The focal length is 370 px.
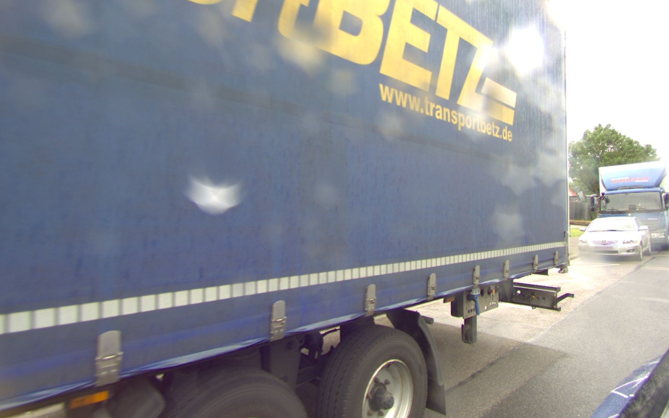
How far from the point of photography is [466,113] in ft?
8.58

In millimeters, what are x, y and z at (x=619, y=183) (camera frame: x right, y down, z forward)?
(12565, -1100, 16617)

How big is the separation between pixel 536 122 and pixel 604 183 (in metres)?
18.2

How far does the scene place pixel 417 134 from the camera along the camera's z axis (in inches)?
87.8

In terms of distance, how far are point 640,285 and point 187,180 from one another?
9.62m

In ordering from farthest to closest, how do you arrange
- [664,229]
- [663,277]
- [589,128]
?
1. [589,128]
2. [664,229]
3. [663,277]

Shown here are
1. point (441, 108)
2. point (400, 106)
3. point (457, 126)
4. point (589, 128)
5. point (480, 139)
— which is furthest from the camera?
point (589, 128)

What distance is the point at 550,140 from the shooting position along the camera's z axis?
3.72m

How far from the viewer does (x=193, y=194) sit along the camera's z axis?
46.4 inches

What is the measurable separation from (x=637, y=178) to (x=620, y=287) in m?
11.7

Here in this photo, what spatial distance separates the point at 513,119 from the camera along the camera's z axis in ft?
10.3

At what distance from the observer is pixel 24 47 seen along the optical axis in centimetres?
103

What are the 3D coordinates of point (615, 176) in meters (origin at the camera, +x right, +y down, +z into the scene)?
(12.66, -1.42, 17.00)

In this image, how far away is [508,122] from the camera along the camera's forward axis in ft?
10.1

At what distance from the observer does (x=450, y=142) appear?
2.47m

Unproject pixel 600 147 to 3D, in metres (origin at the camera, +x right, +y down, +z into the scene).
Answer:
(29.75, -6.59, 42.18)

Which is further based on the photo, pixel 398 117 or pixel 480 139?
pixel 480 139

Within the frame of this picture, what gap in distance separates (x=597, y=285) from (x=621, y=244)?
5.81m

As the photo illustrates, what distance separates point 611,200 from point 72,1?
70.4 ft

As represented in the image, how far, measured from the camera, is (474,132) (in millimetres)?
2705

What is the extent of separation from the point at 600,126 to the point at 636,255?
36.7 meters

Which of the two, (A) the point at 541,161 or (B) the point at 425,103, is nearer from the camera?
(B) the point at 425,103

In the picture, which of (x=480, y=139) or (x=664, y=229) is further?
(x=664, y=229)
